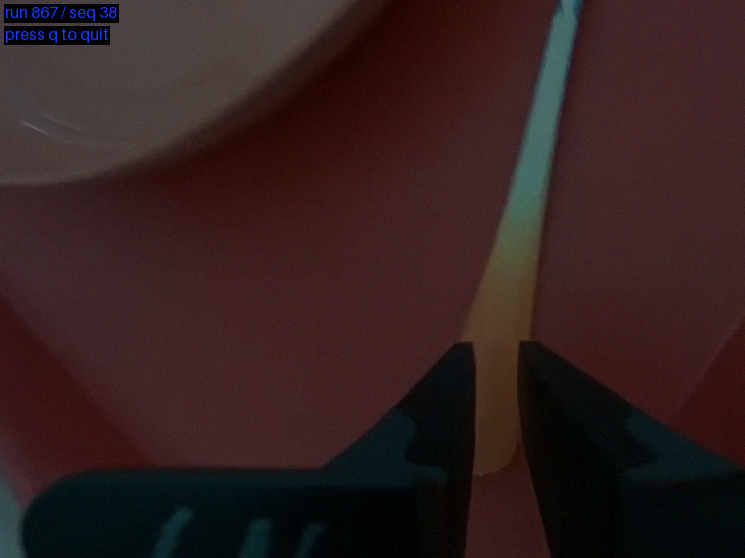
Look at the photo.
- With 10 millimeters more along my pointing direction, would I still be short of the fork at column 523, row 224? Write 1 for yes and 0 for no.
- 1
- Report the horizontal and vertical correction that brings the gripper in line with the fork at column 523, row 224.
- 10 millimeters to the right, 21 millimeters up
